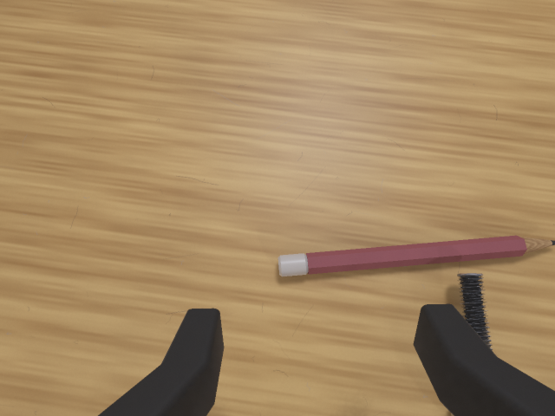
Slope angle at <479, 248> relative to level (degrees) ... 0
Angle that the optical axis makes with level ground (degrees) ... 75
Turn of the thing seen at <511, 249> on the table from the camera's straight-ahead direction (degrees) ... 87
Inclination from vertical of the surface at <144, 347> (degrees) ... 90
